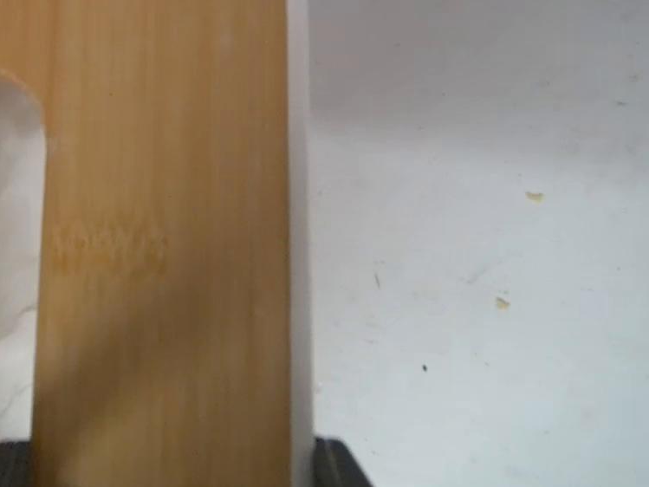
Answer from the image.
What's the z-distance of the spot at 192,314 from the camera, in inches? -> 3.5 in
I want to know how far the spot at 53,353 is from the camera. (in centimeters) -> 8.5 cm
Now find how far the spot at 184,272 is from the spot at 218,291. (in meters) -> 0.006 m
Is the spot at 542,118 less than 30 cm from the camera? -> Yes
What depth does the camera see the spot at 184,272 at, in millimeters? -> 90 mm
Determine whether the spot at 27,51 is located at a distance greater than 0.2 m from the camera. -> No
